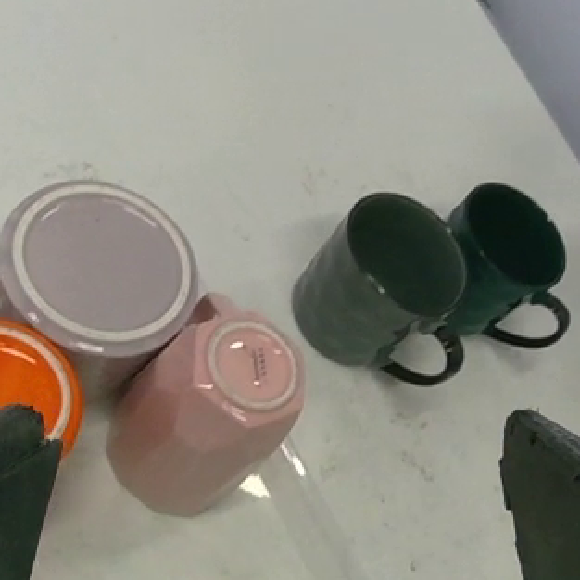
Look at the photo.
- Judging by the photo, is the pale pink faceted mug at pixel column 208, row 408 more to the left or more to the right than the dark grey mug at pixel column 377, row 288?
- left
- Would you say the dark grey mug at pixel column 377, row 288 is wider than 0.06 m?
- yep
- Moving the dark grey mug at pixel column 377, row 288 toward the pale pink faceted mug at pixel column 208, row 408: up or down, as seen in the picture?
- down
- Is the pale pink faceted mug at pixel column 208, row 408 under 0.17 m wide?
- yep
